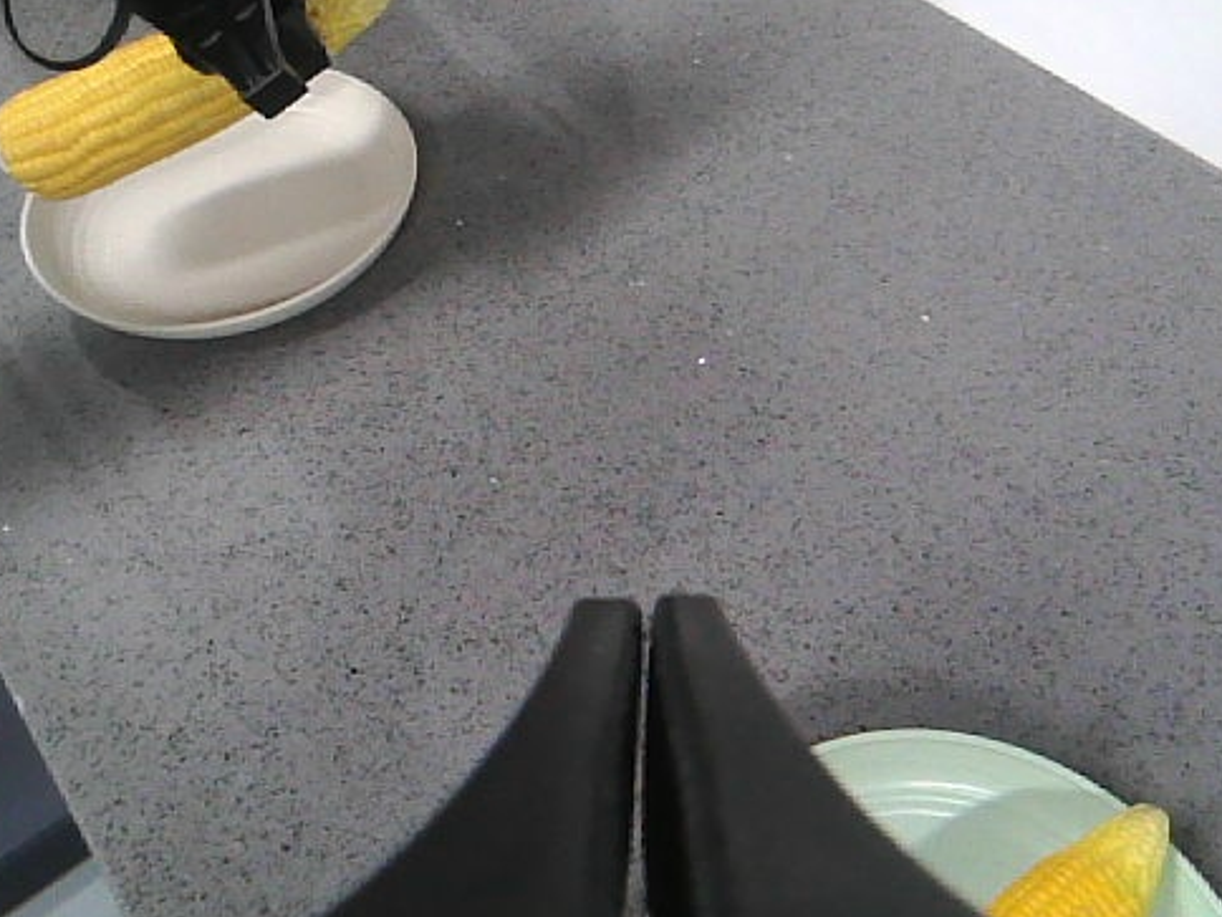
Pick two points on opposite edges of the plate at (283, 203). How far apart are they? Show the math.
Physical size ~ 17.9 cm
Endpoints: (56, 299), (414, 149)
Size in the image = sqrt((414 - 56)**2 + (299 - 149)**2) = 388 px
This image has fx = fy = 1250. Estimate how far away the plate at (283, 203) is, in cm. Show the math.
Depth = focal length * physical size / size in the image = 1250 * 17.9 / 388 = 57.7 cm
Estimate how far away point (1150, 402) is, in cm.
53.8
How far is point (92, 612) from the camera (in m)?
0.492
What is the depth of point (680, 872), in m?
0.086
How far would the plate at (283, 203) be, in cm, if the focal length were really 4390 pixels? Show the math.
Depth = focal length * physical size / size in the image = 4390 * 17.9 / 388 = 202.5 cm
